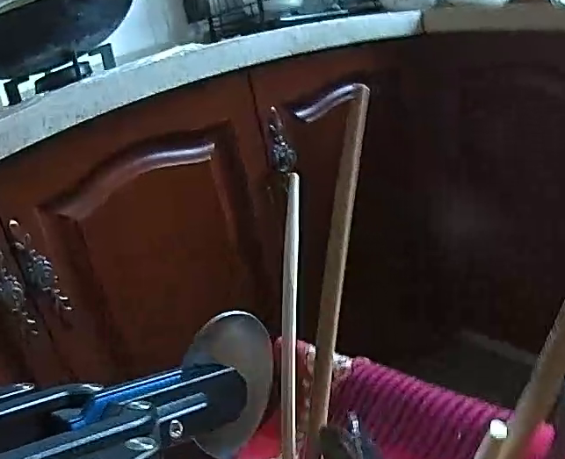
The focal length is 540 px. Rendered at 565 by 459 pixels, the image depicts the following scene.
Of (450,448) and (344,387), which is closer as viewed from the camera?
(450,448)

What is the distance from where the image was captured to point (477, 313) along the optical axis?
1.14 meters

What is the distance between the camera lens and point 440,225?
112.5cm

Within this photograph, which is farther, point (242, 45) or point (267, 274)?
point (267, 274)

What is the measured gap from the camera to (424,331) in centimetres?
120.7

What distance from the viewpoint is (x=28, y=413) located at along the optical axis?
149 mm

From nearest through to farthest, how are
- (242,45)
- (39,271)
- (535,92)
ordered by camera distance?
(39,271) → (242,45) → (535,92)

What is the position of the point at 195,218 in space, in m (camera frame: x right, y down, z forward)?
(-0.126, -0.019, 0.785)

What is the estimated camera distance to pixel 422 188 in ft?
3.61

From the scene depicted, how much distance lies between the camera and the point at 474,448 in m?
0.28

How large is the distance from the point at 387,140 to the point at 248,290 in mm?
390

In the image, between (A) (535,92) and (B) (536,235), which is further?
(B) (536,235)

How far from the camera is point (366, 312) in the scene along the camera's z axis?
1.07 metres

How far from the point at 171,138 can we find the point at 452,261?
686 millimetres

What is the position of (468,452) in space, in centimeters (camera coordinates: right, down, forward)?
(10.6, 12.6, 27.8)

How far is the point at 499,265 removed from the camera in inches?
41.05

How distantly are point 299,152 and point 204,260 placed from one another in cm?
23.3

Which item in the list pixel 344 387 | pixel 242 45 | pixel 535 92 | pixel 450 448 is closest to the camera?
pixel 450 448

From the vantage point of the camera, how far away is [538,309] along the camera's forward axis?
3.299 feet

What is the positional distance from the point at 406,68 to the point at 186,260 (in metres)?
0.55

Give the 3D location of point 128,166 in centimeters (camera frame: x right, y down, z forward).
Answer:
(-20.5, -9.2, 70.9)

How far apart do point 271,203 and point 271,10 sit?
0.55m

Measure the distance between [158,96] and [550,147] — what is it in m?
0.64
